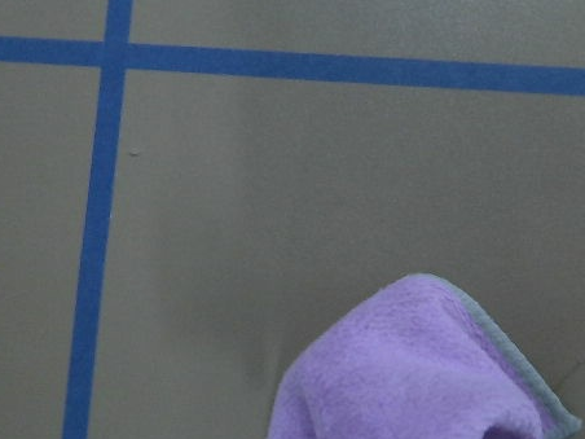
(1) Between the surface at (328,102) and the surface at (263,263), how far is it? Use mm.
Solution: About 65 mm.
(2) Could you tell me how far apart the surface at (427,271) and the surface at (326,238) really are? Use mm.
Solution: About 39 mm.
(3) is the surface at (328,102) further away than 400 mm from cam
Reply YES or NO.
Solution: NO.
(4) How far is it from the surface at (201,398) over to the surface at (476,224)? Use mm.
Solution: About 121 mm.
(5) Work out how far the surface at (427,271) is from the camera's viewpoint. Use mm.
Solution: About 216 mm.
